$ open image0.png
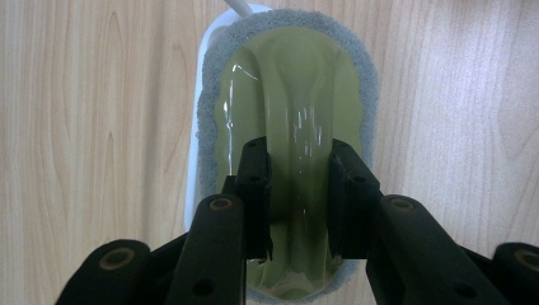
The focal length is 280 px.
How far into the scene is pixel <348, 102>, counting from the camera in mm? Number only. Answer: 102
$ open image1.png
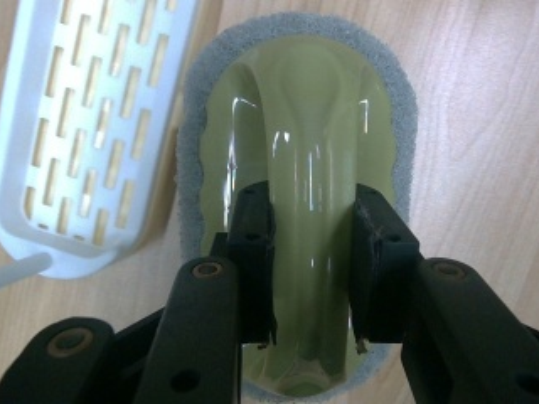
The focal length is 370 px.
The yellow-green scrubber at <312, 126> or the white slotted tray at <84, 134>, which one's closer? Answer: yellow-green scrubber
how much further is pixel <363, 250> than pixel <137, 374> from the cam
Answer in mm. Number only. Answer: 22
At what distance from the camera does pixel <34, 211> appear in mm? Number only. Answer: 168
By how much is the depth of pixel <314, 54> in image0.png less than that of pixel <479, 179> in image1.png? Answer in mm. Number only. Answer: 67
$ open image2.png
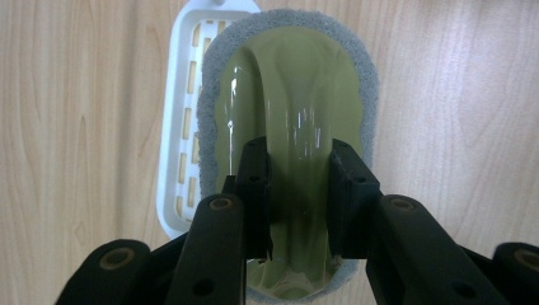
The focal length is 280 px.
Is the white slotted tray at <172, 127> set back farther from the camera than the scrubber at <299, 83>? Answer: Yes.
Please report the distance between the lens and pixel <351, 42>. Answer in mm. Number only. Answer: 106
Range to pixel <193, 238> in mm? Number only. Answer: 61
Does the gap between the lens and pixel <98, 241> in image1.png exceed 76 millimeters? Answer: Yes.
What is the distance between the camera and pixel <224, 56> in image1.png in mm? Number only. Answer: 104
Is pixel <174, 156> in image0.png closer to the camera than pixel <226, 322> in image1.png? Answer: No.
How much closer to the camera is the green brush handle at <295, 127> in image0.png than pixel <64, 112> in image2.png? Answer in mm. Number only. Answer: 141
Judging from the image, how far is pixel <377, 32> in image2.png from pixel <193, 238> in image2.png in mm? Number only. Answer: 164
